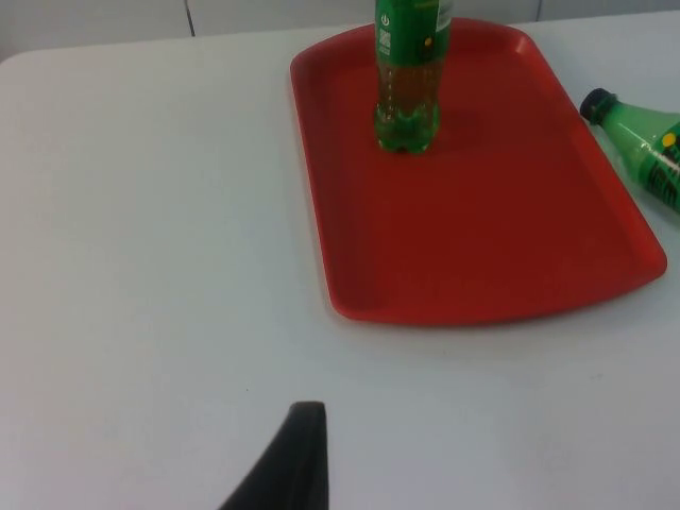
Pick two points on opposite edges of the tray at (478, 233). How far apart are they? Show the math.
True size: about 25.7 cm
Opposite edges: (313, 198), (597, 143)
Apparent size = sqrt((597 - 313)^2 + (198 - 143)^2) = 289 px
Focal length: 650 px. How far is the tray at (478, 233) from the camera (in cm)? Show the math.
Depth = focal length * true size / apparent size = 650 * 25.7 / 289 = 57.8 cm
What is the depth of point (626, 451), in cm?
40.9
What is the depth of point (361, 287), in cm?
49.2
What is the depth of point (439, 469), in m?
0.404
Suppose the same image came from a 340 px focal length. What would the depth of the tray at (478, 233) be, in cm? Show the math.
Depth = focal length * true size / apparent size = 340 * 25.7 / 289 = 30.2 cm
